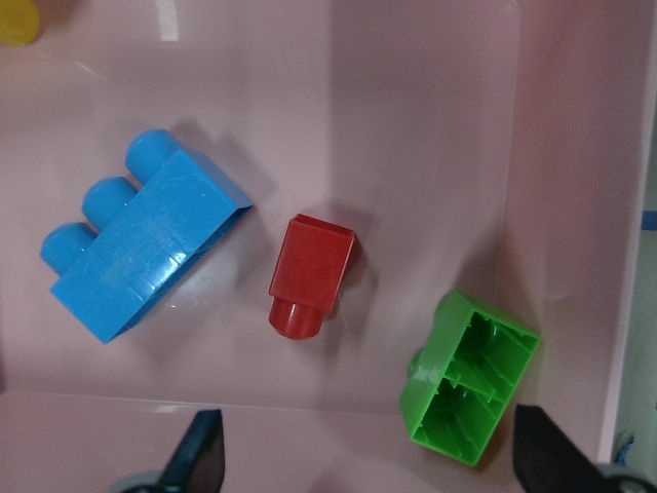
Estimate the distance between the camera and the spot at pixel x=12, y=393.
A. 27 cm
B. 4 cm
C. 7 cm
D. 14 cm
A
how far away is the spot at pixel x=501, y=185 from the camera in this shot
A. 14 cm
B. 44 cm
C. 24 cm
C
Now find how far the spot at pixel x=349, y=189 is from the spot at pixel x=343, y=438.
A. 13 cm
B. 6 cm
A
